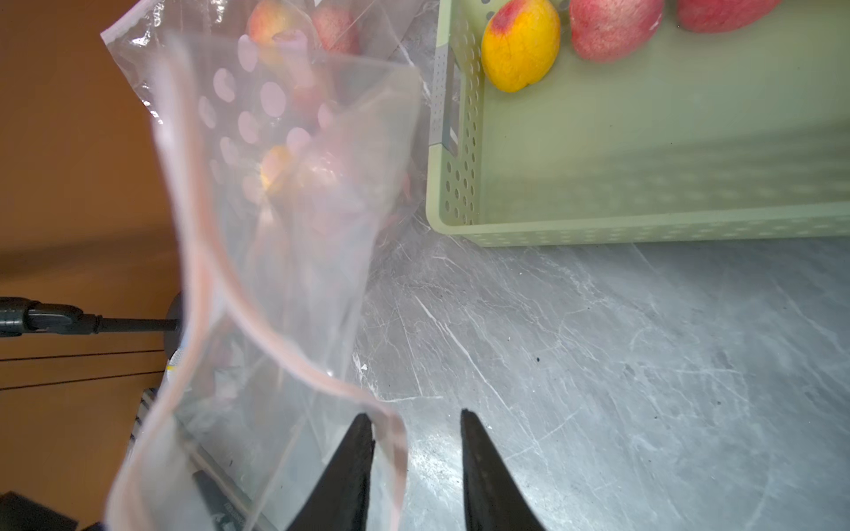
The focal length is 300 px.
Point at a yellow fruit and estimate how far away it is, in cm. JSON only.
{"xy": [520, 43], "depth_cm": 23.3}
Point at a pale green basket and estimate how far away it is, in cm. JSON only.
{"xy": [692, 140], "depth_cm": 21.1}
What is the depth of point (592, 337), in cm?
22.4
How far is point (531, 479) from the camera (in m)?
0.23
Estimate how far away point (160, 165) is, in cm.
48.7
